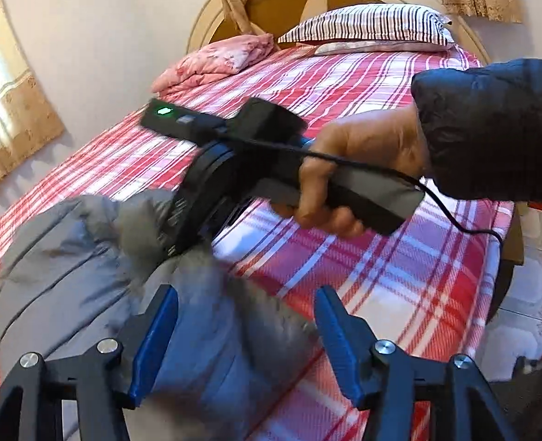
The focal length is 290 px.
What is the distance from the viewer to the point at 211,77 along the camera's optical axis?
44.04 inches

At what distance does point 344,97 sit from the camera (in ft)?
1.682

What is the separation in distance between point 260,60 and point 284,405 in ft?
4.432

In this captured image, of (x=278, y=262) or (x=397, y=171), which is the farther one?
(x=278, y=262)

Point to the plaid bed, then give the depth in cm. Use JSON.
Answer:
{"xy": [380, 266], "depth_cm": 26.4}

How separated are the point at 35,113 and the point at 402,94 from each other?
7.120 feet

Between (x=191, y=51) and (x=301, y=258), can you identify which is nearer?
(x=301, y=258)

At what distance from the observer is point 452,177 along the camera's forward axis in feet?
0.531

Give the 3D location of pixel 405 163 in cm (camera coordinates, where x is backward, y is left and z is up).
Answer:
(-18.1, -9.5, 3.9)

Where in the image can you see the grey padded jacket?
(66, 266)

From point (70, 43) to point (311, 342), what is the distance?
243.6 cm

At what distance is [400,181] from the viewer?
182mm

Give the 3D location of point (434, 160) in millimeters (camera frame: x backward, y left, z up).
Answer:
(-161, -108, 38)

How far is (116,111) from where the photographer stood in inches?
75.90

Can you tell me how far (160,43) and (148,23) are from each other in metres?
0.212

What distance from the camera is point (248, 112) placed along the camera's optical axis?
7.47 inches

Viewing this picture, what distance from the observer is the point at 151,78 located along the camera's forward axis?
6.791ft

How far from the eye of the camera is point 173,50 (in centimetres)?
177.3

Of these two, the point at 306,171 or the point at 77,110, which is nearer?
the point at 306,171
